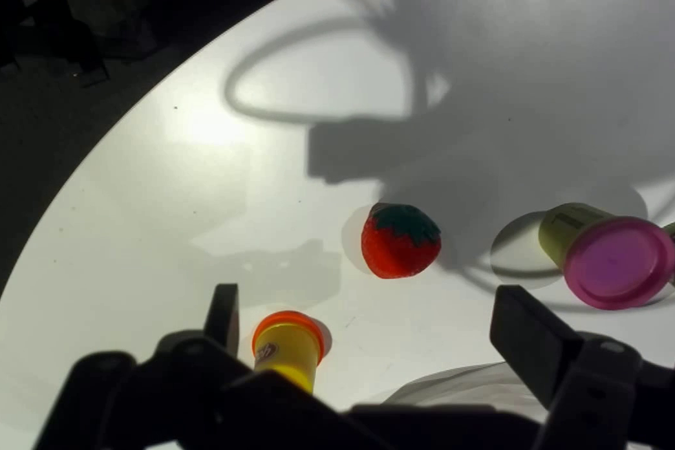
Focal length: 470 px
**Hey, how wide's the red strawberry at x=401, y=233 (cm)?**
4

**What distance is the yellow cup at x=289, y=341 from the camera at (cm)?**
31

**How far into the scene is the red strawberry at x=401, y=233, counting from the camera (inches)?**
10

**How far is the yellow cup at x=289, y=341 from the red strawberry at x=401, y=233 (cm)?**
10

